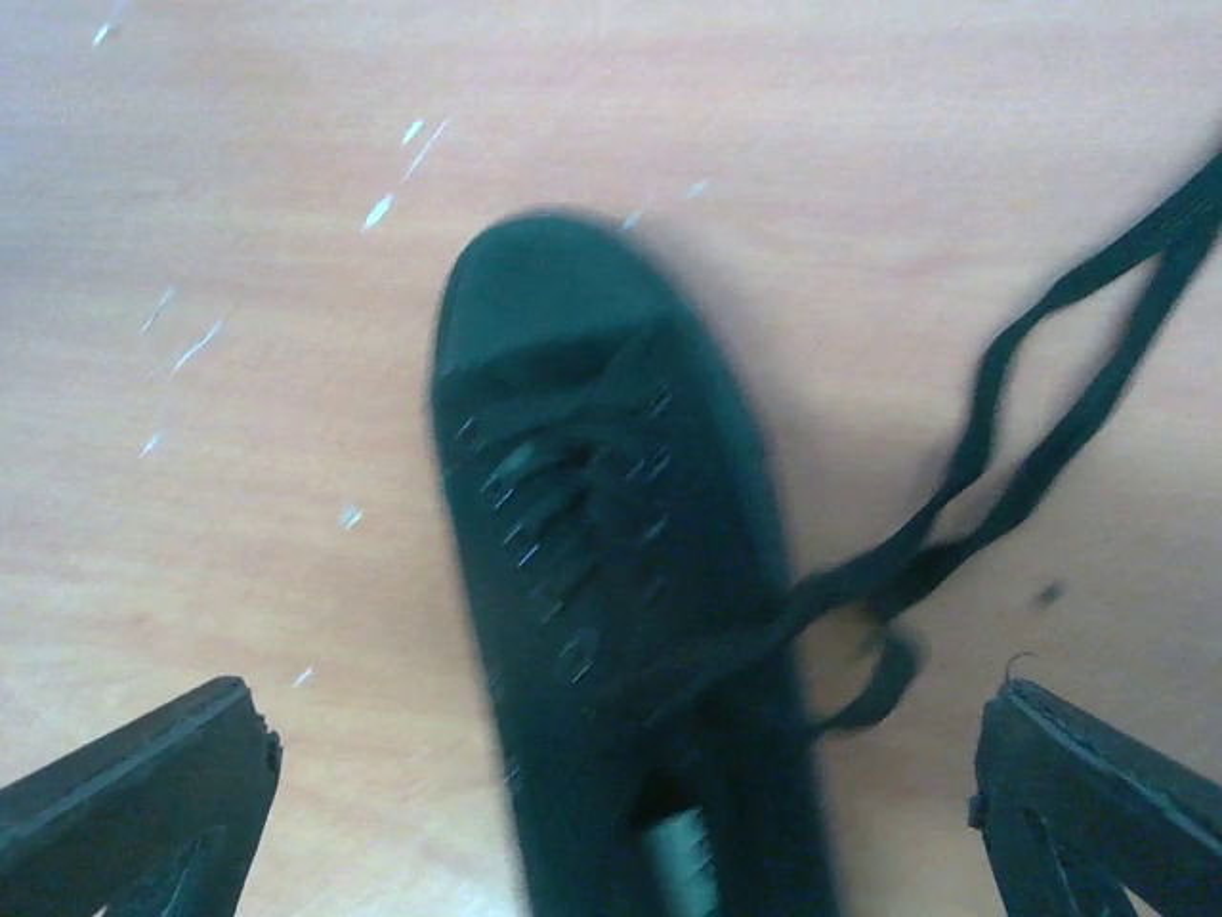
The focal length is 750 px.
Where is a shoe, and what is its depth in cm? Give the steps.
Location: (608, 488)
Endpoints: (470, 607), (784, 543)
Size in pixels = √((784 - 470)² + (607 - 543)²) = 320 px
True size ≈ 7.7 cm
Distance from the camera = focal length · true size / size in pixels = 750 · 7.7 / 320 = 18.0 cm
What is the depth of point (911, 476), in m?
0.208
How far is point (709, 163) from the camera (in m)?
0.262
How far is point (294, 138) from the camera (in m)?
0.313
